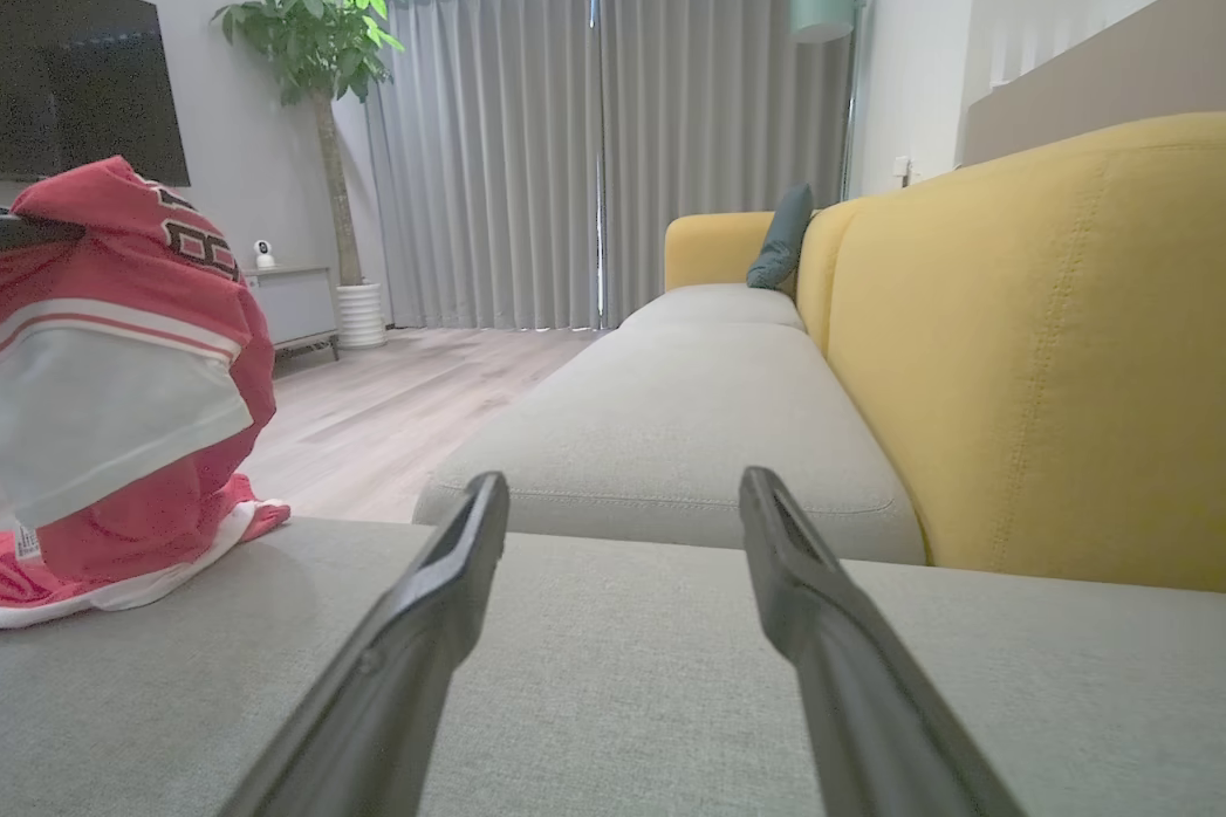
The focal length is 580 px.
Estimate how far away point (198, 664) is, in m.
0.31
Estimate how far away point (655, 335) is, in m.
1.35
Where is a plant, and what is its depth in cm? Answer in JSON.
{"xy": [316, 46], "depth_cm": 286.8}
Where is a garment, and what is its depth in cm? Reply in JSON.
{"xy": [105, 383], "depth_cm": 31.3}
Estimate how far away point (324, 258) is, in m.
3.44
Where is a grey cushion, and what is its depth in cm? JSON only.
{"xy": [615, 678], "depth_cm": 28.5}
